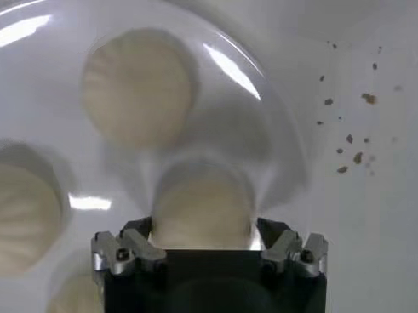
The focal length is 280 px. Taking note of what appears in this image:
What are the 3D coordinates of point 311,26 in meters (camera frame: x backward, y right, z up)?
(-0.252, 0.090, 0.115)

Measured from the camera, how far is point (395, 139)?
0.277m

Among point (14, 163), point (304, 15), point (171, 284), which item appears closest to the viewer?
point (171, 284)

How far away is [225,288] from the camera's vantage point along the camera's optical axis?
0.131 m

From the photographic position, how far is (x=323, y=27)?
0.833ft

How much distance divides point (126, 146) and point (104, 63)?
67 mm

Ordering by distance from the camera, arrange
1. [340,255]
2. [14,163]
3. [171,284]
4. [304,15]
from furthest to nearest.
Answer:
[340,255] > [304,15] > [14,163] > [171,284]

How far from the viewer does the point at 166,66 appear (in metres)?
0.219

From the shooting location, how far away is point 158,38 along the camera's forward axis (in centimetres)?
21.2

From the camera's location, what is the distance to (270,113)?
235 millimetres

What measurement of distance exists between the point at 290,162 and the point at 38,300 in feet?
0.804

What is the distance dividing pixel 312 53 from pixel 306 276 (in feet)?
0.626

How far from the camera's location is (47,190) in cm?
21.4

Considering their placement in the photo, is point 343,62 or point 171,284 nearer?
point 171,284

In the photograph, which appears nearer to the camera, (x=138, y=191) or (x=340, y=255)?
(x=138, y=191)

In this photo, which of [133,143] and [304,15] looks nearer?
[133,143]

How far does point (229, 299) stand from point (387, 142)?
23.4 cm

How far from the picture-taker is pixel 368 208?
27.8 centimetres

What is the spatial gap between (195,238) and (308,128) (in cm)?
14.2

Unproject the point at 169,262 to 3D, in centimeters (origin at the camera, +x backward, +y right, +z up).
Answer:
(-15.2, -2.2, -5.8)

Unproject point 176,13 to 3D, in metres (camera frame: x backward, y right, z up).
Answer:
(-0.209, -0.025, 0.108)

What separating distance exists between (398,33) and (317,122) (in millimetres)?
113

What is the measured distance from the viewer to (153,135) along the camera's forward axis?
0.746 ft
